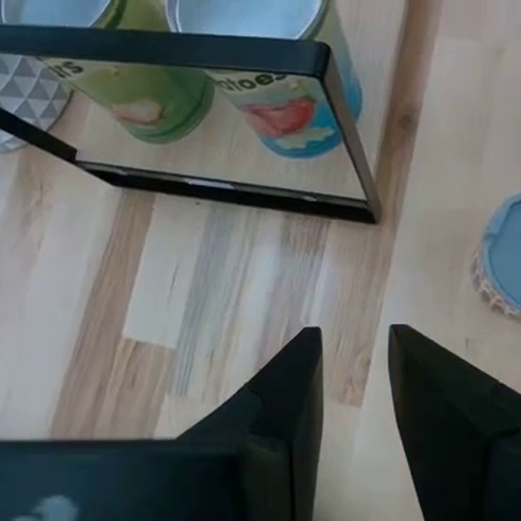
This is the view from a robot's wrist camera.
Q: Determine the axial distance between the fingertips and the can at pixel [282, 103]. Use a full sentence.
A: The can at pixel [282, 103] lies ahead of the gripper tips, along the gripper axis, by 12.8 cm.
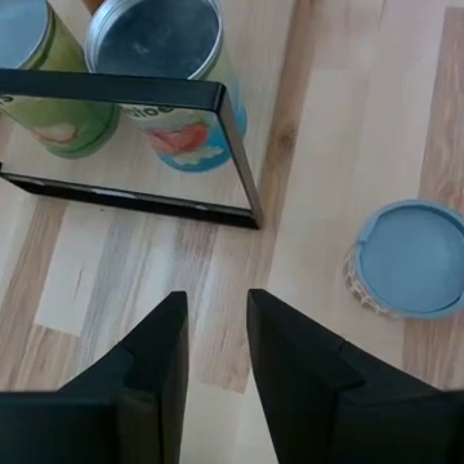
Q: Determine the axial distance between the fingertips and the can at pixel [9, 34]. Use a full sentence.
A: The can at pixel [9, 34] lies ahead of the gripper tips, along the gripper axis, by 15.3 cm.
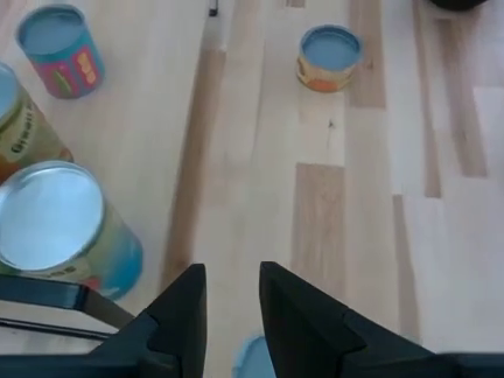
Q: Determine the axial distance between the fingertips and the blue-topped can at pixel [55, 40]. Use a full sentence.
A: The blue-topped can at pixel [55, 40] lies ahead of the gripper tips, along the gripper axis, by 28.1 cm.
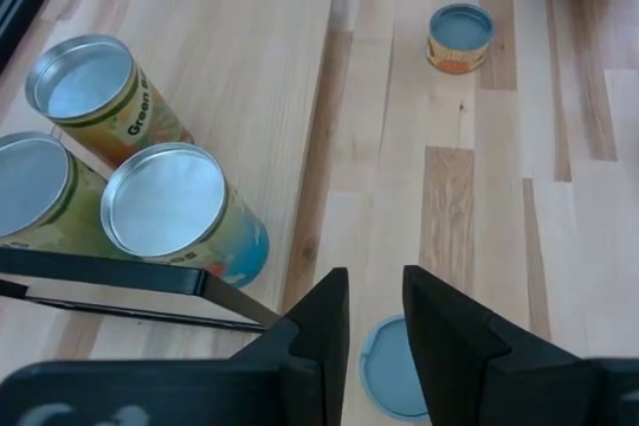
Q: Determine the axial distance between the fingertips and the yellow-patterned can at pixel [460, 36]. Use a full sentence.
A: The yellow-patterned can at pixel [460, 36] lies ahead of the gripper tips, along the gripper axis, by 33.3 cm.
